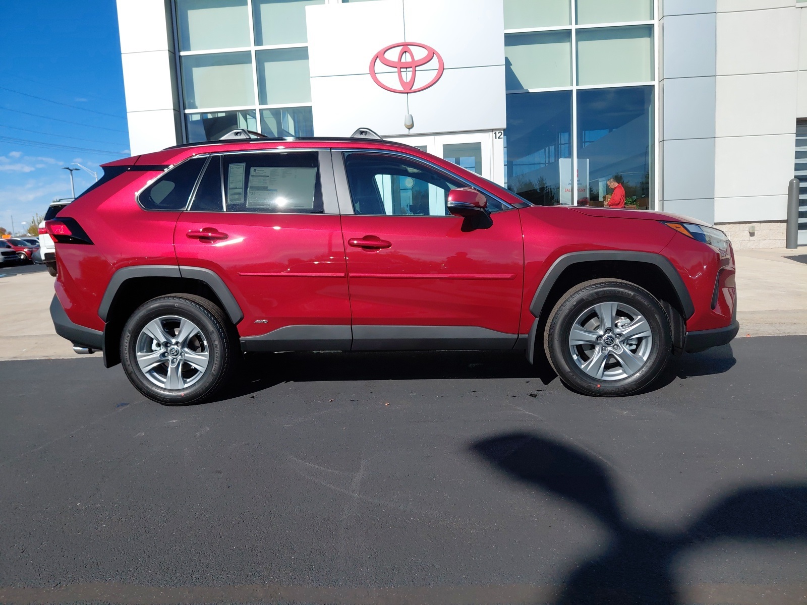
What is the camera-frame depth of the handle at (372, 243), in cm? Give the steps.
Opposite edges: (347, 242), (390, 242)
Real size across the line of sight ≈ 25.7 cm
Size in the image = 390 - 347 = 43 px
Focal length ≈ 580 px
Distance = focal length · real size / size in the image = 580 · 25.7 / 43 = 346.7 cm
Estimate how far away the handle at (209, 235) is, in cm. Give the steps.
Opposite edges: (186, 234), (227, 234)
Real size across the line of sight ≈ 25.7 cm
Size in the image = 227 - 186 = 41 px
Distance = focal length · real size / size in the image = 580 · 25.7 / 41 = 363.6 cm
